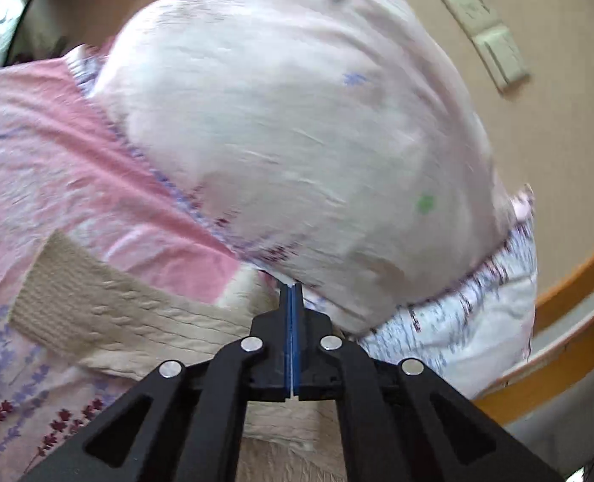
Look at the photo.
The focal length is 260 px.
> Determine the distance from point 111,206 to point 125,131. Use inches.
3.3
> What's the 3D distance point 200,294 to point 95,330, in inches?
4.6
> Which would the camera see as farther away: point 144,239 or point 98,222?
point 144,239
> Quick one: depth of point 200,294, in inches?
9.5
> distance from point 98,222 to point 144,239, in inches?
1.9
> Estimate how far from the lens point 125,131 is. Use inches.
8.3
